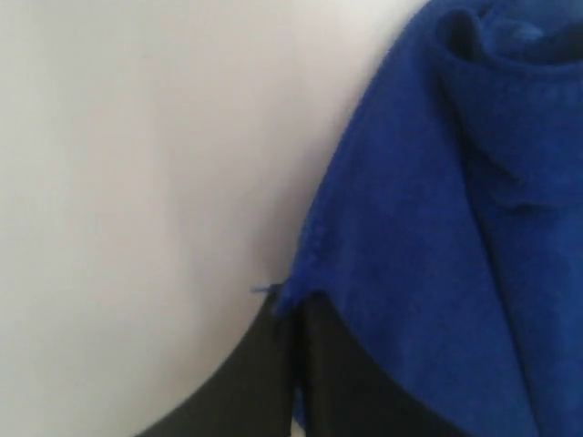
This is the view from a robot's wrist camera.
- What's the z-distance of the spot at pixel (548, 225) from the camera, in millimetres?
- ~160 millimetres.
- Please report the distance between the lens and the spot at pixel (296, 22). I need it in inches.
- ~6.4 inches.
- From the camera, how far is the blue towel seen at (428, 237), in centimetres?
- ~16.1 centimetres.
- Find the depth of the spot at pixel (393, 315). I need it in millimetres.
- ~154 millimetres.
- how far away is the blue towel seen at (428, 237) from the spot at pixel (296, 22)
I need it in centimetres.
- ~9.1 centimetres.
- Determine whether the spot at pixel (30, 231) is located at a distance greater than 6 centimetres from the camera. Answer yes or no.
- Yes.
